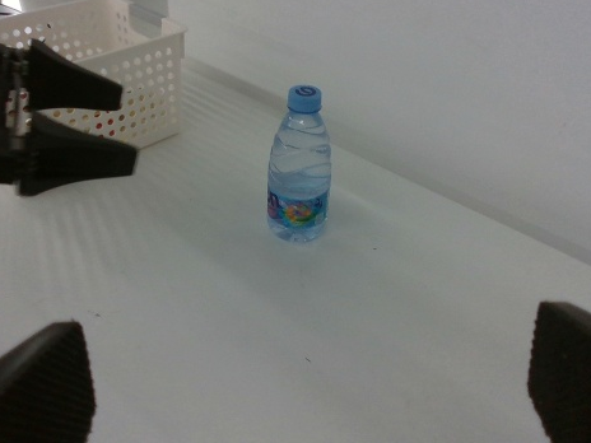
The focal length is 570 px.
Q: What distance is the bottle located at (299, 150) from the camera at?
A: about 562 mm
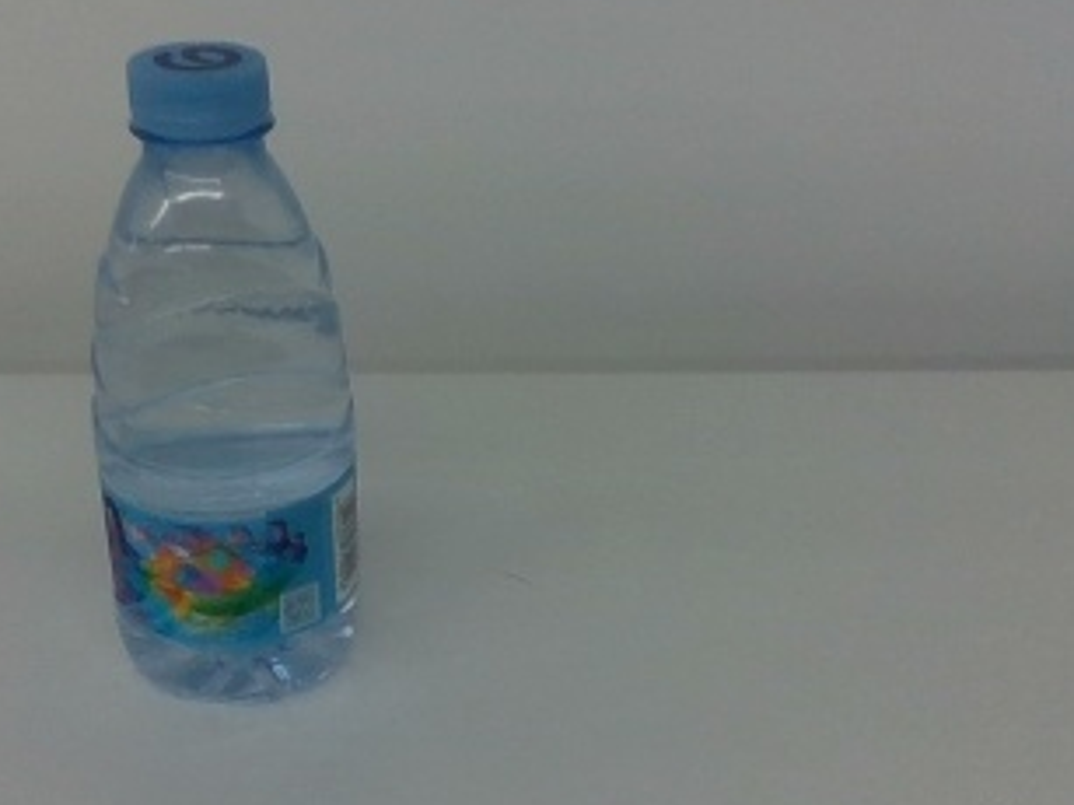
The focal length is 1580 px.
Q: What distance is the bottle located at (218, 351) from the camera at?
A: about 362 mm
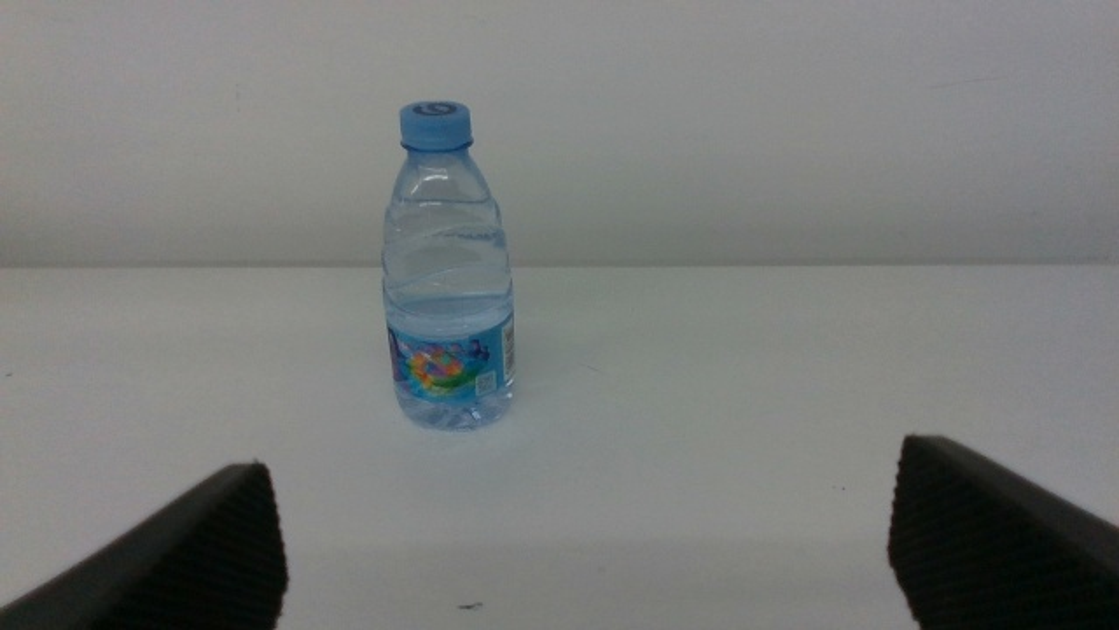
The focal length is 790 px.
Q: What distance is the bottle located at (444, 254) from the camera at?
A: about 362 mm
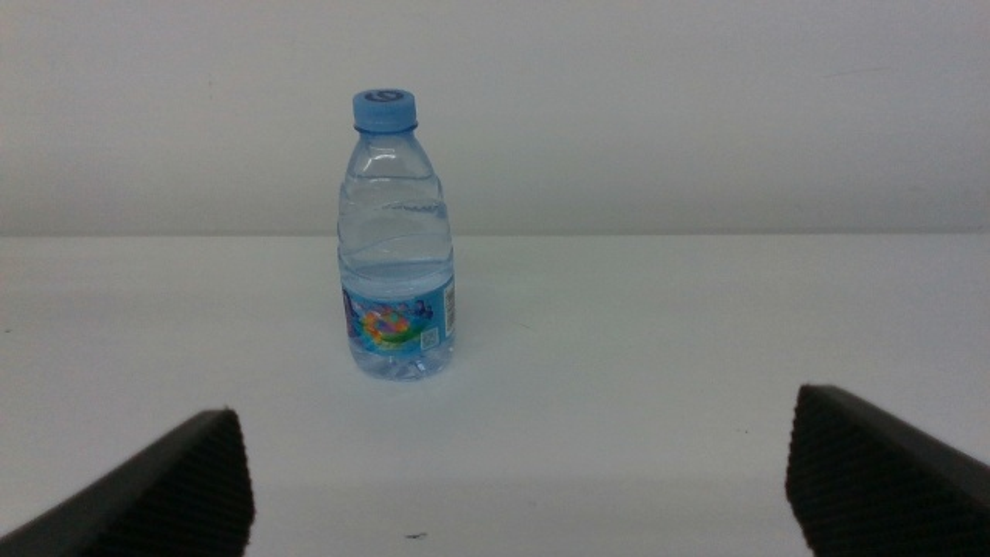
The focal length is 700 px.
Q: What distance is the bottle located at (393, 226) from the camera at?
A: about 363 mm
